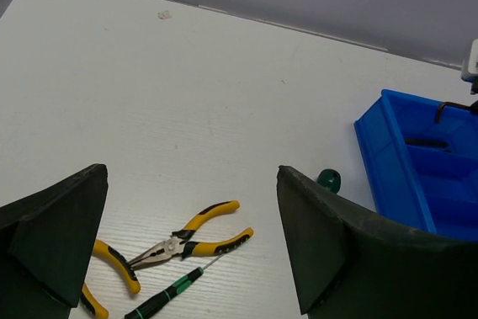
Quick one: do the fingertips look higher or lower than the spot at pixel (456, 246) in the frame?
higher
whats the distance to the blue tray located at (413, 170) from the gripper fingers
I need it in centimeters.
about 41.8 centimeters
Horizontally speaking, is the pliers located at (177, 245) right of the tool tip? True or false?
false
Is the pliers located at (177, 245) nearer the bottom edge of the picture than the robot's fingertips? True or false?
true
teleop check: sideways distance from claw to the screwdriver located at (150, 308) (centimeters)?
left 5.0 centimeters
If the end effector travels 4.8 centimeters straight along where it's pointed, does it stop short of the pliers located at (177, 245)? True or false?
true
